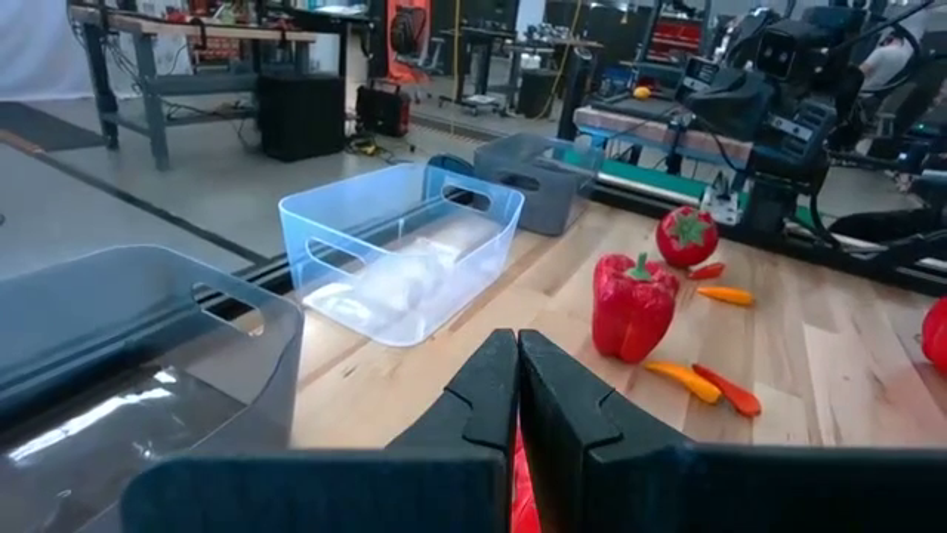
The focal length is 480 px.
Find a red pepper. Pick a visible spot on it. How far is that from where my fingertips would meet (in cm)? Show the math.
Where the fingertips would meet: at (520, 354), depth ≈ 11.0 cm
Red pepper: at (637, 287), depth ≈ 34.8 cm
Ahead = object depth - fingertip depth = 34.8 - 11.0 = 23.8 cm
Right of the fingertips ≈ 10.7 cm
Down from the fingertips ≈ -0.6 cm
Distance = sqrt(ahead^2 + right^2 + down^2) = sqrt(23.8^2 + 10.7^2 + (-0.6)^2) = 26.1 cm
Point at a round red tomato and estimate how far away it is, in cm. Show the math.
Position in the image: (688, 237)
Edges: (673, 210), (700, 263)
Apparent size = sqrt((700 - 673)^2 + (263 - 210)^2) = 59 px
Real size ≈ 6.6 cm
Depth = focal length * real size / apparent size = 480 * 6.6 / 59 = 53.7 cm
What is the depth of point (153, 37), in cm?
295.7
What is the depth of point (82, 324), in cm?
27.0
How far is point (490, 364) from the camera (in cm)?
8.4
